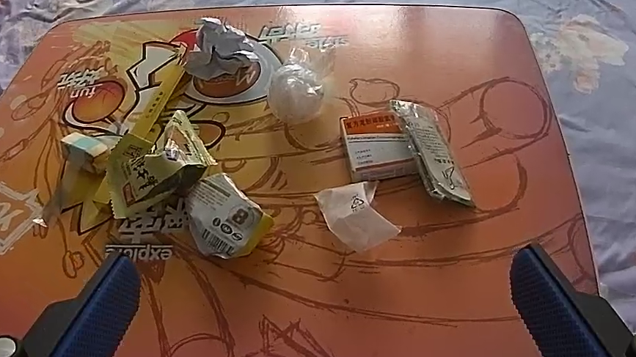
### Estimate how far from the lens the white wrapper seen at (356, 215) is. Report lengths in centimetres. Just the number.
26.9

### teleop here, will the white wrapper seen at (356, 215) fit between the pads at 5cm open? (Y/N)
Y

